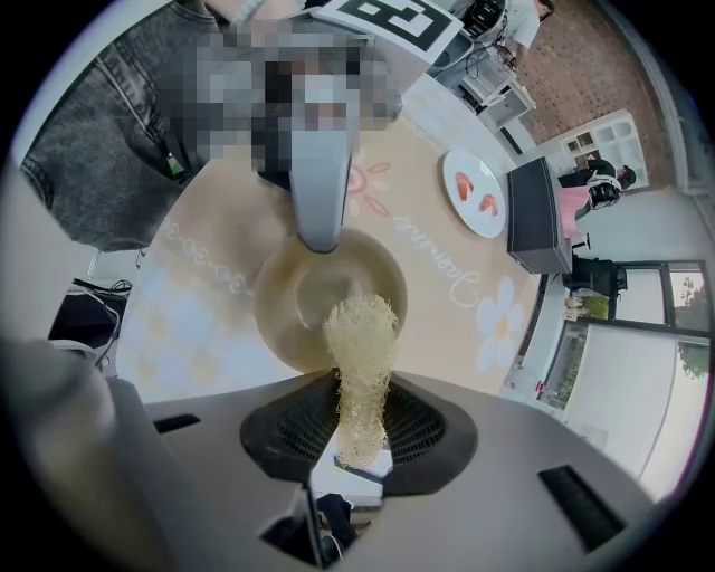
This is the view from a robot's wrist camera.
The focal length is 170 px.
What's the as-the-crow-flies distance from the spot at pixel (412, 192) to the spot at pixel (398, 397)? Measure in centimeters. 22.2 cm
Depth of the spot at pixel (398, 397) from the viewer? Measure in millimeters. 79 mm
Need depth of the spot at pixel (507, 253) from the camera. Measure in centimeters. 25.6 cm
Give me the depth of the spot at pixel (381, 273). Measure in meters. 0.147 m
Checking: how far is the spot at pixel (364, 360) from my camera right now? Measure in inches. 3.3 in
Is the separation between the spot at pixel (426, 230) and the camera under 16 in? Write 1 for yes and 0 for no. 1
